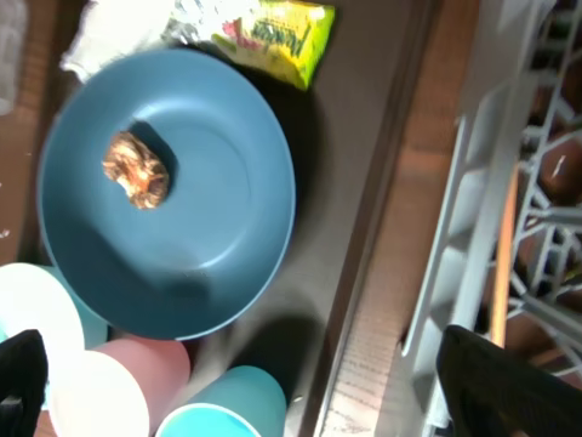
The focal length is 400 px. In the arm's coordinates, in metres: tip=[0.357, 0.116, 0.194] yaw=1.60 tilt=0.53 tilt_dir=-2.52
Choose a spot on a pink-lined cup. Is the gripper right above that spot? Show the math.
Pink-lined cup: at (115, 390)
Going straight down, the gripper lands at: (329, 266)
Gap right in the image ≈ -0.123 m
Gap up in the image ≈ -0.073 m
Image right, in the arm's axes = (cos(yaw), sin(yaw)) = (cos(1.60), sin(1.60)) = (-0.029, 1.000)
Image up, in the arm's axes = (-sin(yaw), cos(yaw)) = (-1.000, -0.029)
Move = gap right × image right + gap up × image up = -0.123 × (-0.029, 1.000) + (-0.073) × (-1.000, -0.029) = (0.077, -0.121) m
New position = tip + move = (0.357, 0.116) + (0.077, -0.121) = (0.434, -0.005) m
Length of the move = √(0.077² + (-0.121)²) = 0.143 m
Lined up (within 0.02 m)? 0.143 ≥ 0.02, so no
